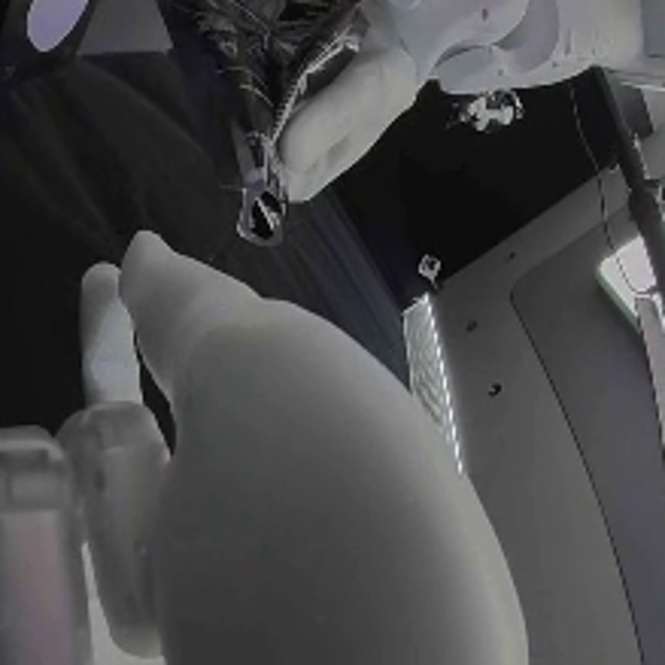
Judge whether the surface at <1, 10> lies more than 0.081 m away from the camera. True or false? true
Give me the depth of the surface at <460, 359>. Round it. 2.4 m
the depth at the surface at <341, 201>? Round it. 2.9 m
Compare the surface at <384, 280> with the surface at <396, 353>: which one is closer to the camera? the surface at <396, 353>
Give the depth of the surface at <402, 165> relative to the camera. Round it. 2.8 m
Depth reading at the surface at <414, 211>? Round it. 2.9 m
